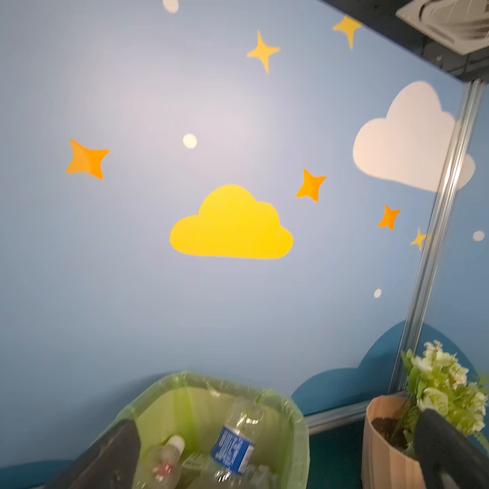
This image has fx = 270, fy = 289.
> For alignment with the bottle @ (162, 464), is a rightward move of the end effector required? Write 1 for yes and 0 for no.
0
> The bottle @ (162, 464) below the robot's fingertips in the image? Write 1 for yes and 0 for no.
1
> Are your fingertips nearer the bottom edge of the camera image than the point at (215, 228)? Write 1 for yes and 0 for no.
1
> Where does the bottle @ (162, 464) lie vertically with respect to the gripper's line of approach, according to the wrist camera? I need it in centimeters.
Down: 34.4 cm
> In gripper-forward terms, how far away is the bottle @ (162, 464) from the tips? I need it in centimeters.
19.0 cm
